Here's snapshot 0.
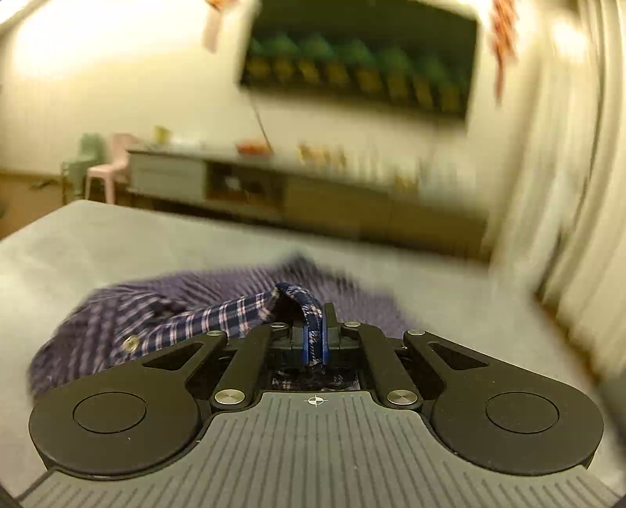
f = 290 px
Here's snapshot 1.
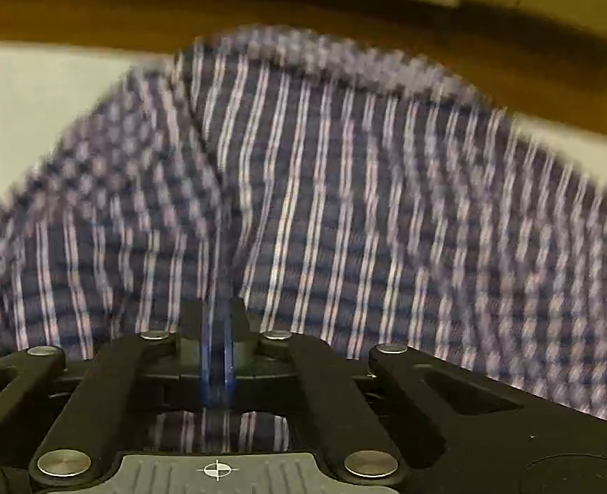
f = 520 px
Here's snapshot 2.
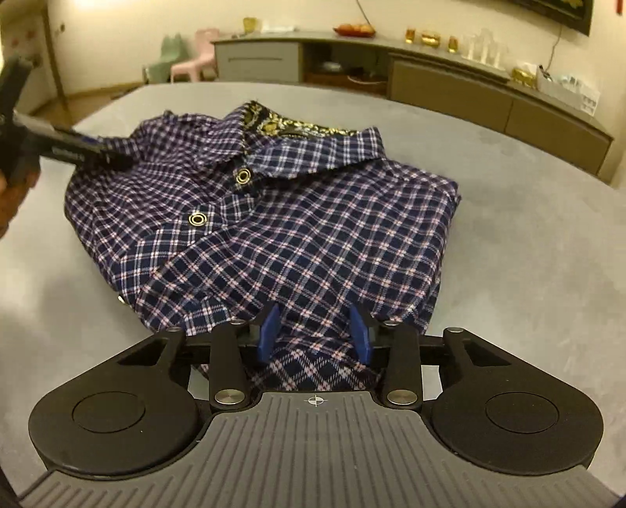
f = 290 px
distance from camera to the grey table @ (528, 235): 0.23 metres
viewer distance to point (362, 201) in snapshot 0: 1.56 metres
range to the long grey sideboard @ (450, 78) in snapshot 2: 1.04 metres
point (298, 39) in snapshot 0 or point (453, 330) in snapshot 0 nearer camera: Point (453, 330) in snapshot 0
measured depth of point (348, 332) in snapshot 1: 0.17 metres
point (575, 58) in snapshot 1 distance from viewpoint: 1.33 metres
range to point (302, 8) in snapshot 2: 1.30 metres
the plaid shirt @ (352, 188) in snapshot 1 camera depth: 0.20 metres
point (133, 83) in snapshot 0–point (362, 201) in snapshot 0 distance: 1.90 metres
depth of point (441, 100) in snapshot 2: 1.13 metres
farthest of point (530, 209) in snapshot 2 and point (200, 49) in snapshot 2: Point (200, 49) in snapshot 2
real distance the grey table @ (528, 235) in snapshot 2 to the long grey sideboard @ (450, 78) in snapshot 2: 1.17 metres
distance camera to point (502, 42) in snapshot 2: 0.99 metres
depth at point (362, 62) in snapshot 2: 1.35 metres
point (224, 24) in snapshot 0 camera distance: 1.42 metres
